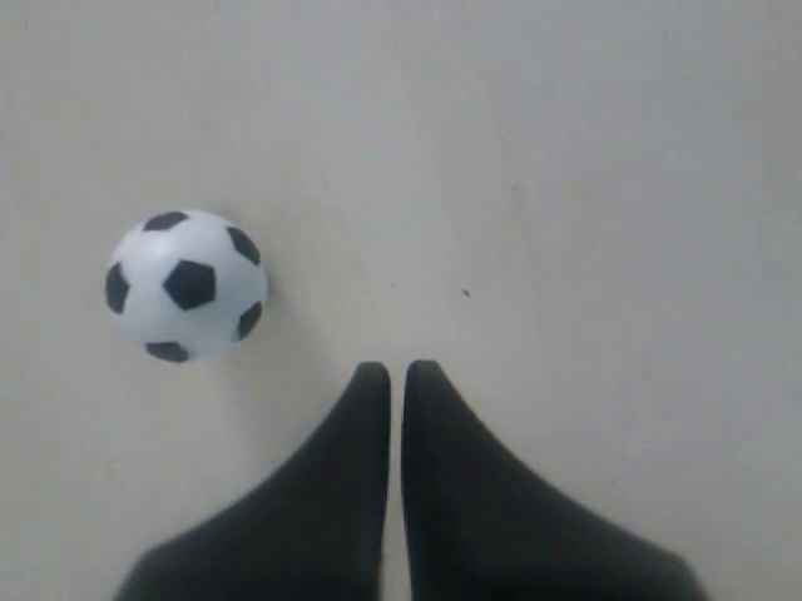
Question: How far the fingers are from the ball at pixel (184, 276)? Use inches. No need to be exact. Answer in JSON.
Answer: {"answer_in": 2}

